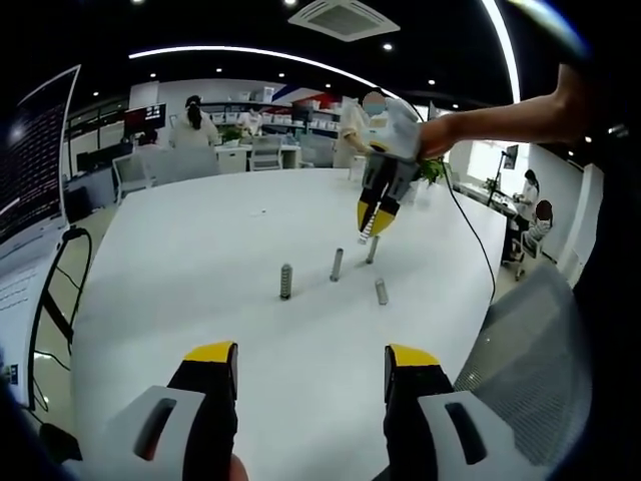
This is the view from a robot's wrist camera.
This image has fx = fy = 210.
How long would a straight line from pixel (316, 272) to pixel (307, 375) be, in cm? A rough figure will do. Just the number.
20
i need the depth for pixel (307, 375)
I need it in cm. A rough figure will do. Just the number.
21
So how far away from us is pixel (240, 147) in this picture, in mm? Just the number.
2751
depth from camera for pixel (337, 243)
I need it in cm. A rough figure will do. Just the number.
48
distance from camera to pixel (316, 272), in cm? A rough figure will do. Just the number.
38
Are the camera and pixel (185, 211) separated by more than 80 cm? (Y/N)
N
